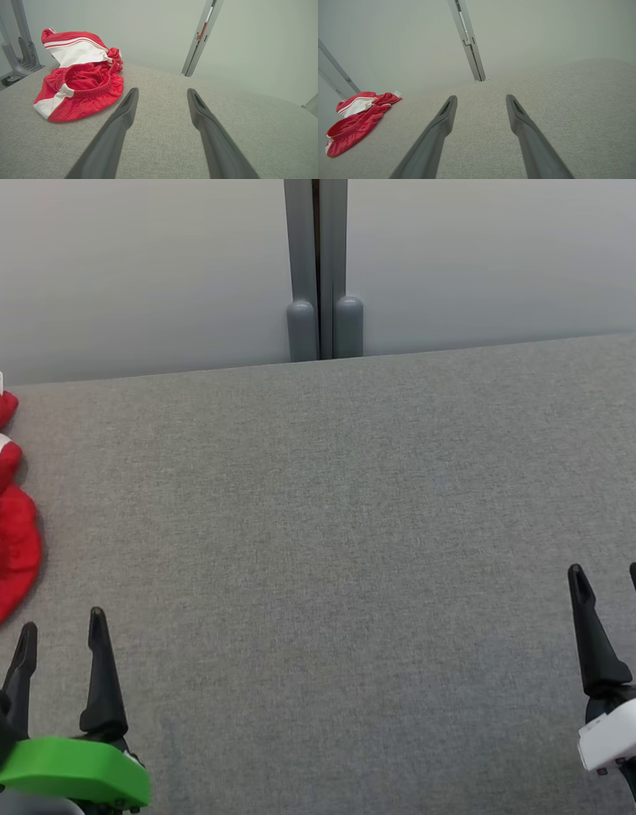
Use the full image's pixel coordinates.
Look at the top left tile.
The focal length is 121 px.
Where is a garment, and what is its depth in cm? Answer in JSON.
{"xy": [79, 81], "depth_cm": 24.3}
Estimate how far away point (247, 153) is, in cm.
23.5
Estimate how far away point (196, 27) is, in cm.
64.9
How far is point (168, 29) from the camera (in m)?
0.661
